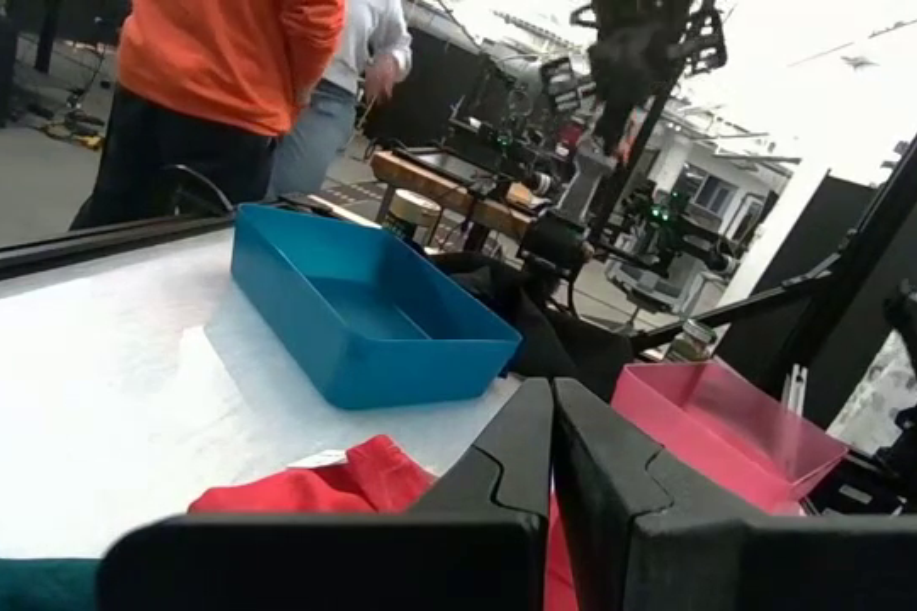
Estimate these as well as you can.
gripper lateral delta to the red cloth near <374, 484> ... 85 millimeters to the left.
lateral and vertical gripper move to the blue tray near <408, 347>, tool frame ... 83 millimeters to the left; 109 millimeters down.
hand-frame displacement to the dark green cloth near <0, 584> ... 199 millimeters to the left; 111 millimeters down; 60 millimeters forward.
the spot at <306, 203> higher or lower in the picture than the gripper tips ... Higher.
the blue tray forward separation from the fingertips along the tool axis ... 279 millimeters.
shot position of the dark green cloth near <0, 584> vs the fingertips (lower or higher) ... Lower.
